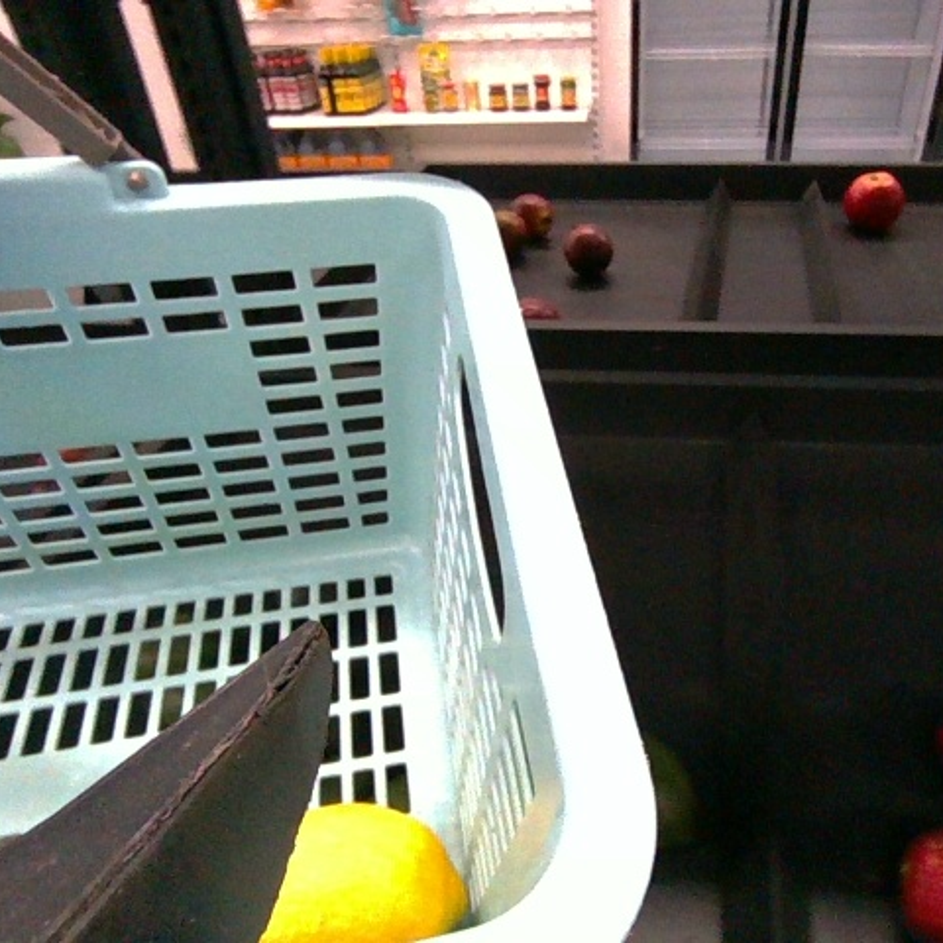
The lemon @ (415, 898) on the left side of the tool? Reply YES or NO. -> YES
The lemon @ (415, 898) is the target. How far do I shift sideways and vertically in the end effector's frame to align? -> 6.0 cm to the left, 15.6 cm down
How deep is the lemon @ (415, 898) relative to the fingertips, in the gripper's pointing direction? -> 6.4 cm
